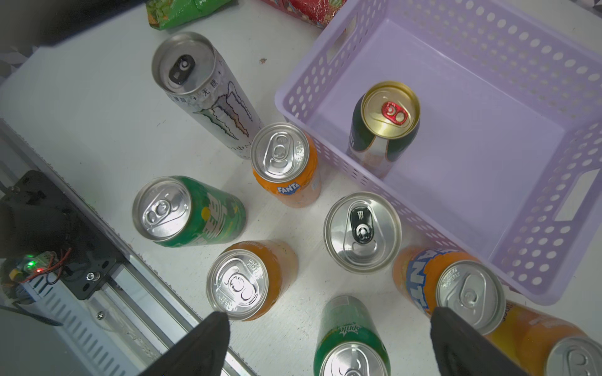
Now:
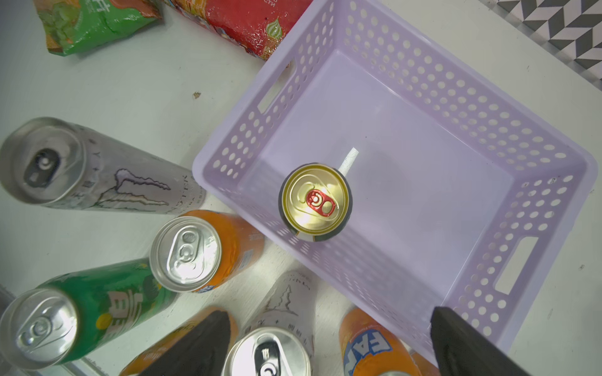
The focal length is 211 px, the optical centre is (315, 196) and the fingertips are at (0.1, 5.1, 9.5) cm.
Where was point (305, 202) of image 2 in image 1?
[381, 112]
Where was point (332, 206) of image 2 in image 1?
[405, 116]
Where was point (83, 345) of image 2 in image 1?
[190, 230]
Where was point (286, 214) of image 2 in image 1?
[365, 122]
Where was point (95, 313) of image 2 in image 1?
[201, 205]
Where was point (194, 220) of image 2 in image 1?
[287, 126]
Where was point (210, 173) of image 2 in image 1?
[287, 106]
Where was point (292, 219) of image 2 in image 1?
[369, 127]
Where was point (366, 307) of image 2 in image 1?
[432, 220]
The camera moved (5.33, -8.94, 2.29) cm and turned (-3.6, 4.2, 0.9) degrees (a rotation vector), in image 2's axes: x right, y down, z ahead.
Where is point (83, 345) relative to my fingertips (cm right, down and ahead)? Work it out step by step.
In image 1: (190, 230)
Lens distortion: small
Without the rotation = (190, 230) rotated by (3.6, -4.2, -0.9) degrees = (170, 220)
Parallax in y = 220 − 345 = -125 px
Pixels from centre = 220 − 196 = 24 px
Depth = (focal length × move down − pixels from centre × move ahead) / parallax = (211 × (-8.94) − 24 × 2.29) / (-125) = (-1886.34 − 54.96) / (-125) = -1941.3 / (-125) = 15.5 cm
Right of the camera ≈ -17.1 cm
Down from the camera ≈ 10.2 cm
Offset = (right, down, depth) − fingertips = (-17.1, 10.2, 15.5) − (0.1, 5.1, 9.5) = (-17.2, 5.1, 6.0) cm
Between the fingers? no
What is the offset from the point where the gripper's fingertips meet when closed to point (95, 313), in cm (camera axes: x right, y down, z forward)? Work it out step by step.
In image 1: (201, 205)
Lens distortion: small
Without the rotation = (201, 205) rotated by (3.6, -4.2, -0.9) degrees = (180, 194)
Parallax in y = 194 − 313 = -119 px
Pixels from centre = 194 − 196 = -2 px
Depth = (focal length × move down − pixels from centre × move ahead) / parallax = (211 × (-8.94) − (-2) × 2.29) / (-119) = (-1886.34 − (-4.58)) / (-119) = -1881.76 / (-119) = 15.8 cm
Right of the camera ≈ -16.6 cm
Down from the camera ≈ 8.2 cm
Offset = (right, down, depth) − fingertips = (-16.6, 8.2, 15.8) − (0.1, 5.1, 9.5) = (-16.7, 3.1, 6.3) cm
Between the fingers? no
